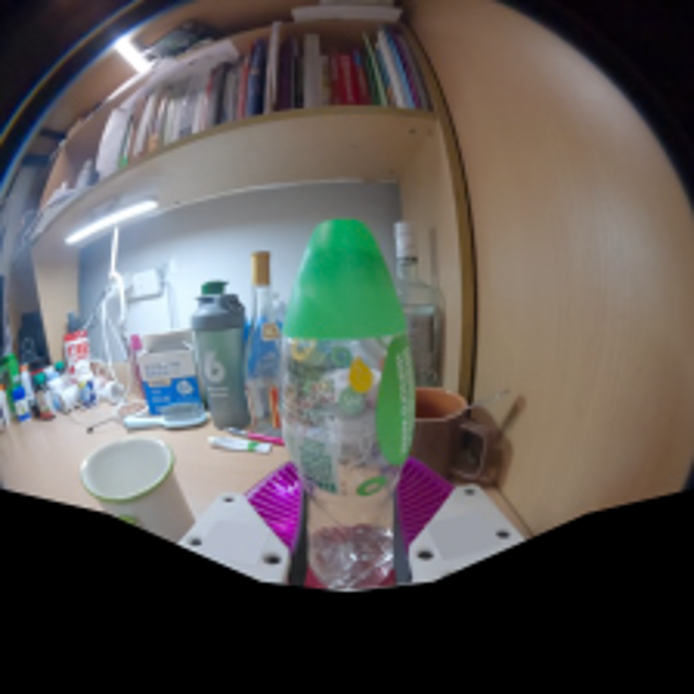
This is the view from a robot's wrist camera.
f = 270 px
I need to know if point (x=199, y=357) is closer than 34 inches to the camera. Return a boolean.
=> True
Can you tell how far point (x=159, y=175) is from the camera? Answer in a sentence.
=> Seen from the camera, point (x=159, y=175) lies at a depth of 11.8 inches.
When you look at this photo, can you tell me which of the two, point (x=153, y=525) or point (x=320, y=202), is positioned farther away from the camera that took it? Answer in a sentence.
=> Of the two, point (x=153, y=525) and point (x=320, y=202), the farther is point (x=320, y=202).
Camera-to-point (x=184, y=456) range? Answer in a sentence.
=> Looking through the camera, point (x=184, y=456) is about 12.1 inches away.
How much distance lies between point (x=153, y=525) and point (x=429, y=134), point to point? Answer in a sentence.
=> From point (x=153, y=525) to point (x=429, y=134) it is 21.1 inches.
